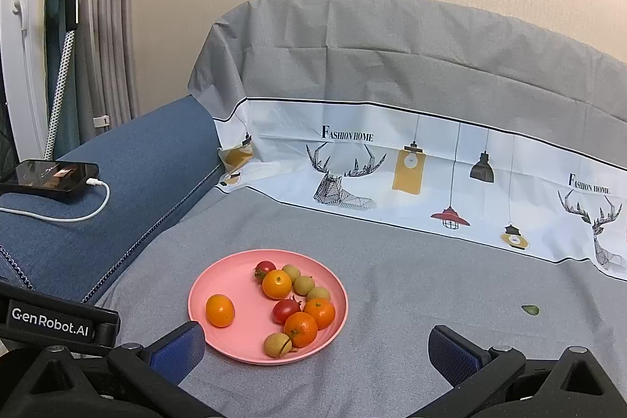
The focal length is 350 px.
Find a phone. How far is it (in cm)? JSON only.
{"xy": [49, 179], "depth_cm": 34.7}
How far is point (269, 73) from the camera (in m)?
0.70
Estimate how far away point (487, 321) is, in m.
0.44
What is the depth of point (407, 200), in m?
0.69
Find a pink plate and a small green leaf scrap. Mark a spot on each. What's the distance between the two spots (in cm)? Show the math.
Pink plate: pixel (228, 277), depth ≈ 46.9 cm
Small green leaf scrap: pixel (529, 310), depth ≈ 45.4 cm
Offset across the image ≈ 45.2 cm
Depth offset = 46.9 - 45.4 = 1.5 cm
Straight-line distance = sqrt(offset across the image^2 + depth offset^2) = sqrt(45.2^2 + 1.5^2) = 45.2 cm
